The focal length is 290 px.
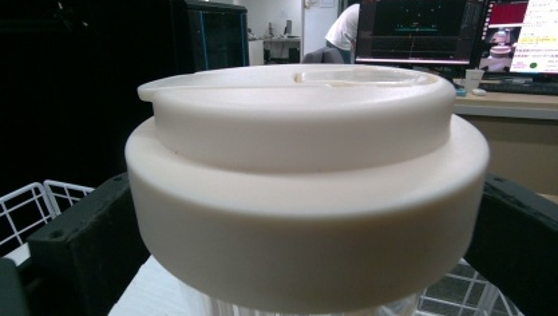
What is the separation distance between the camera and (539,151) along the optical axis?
49.59 inches

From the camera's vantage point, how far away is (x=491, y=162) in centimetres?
133.5

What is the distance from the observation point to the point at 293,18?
4.614 metres

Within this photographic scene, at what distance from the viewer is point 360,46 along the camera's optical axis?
1699 mm

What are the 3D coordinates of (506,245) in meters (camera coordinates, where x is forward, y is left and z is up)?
(0.070, -0.055, -0.021)

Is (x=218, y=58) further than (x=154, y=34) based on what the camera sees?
Yes

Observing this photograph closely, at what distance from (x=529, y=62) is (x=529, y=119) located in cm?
44.3

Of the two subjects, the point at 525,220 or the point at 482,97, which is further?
the point at 482,97

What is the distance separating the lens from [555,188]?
1.287m

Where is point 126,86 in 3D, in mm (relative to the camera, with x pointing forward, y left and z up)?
(1211, 640, 300)

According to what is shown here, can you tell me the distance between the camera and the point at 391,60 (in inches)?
66.04

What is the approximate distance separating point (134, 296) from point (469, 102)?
1.452m

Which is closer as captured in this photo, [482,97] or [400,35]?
[482,97]

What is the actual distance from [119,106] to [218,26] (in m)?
0.622

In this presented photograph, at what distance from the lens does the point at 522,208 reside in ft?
0.219

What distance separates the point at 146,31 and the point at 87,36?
0.702 ft

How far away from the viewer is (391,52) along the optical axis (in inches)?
65.39
